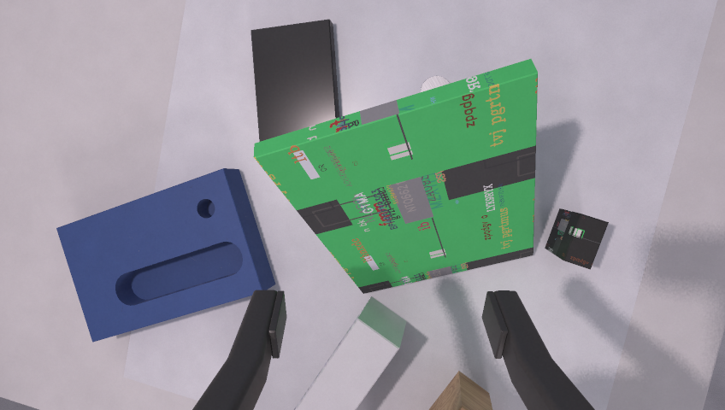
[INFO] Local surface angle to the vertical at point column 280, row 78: 90°
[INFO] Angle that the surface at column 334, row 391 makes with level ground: 0°
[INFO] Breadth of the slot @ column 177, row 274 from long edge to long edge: 3 cm
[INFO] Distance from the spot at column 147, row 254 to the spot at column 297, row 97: 17 cm
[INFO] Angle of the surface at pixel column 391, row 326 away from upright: 0°
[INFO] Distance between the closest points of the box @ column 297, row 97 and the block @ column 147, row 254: 3 cm
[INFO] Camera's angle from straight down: 11°
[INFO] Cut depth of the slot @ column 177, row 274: 2 cm
